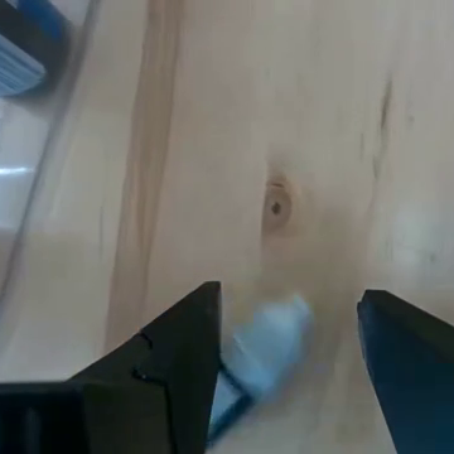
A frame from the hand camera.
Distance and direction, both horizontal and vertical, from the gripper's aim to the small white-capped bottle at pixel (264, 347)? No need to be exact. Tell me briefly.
That's 8 mm left and 16 mm down.
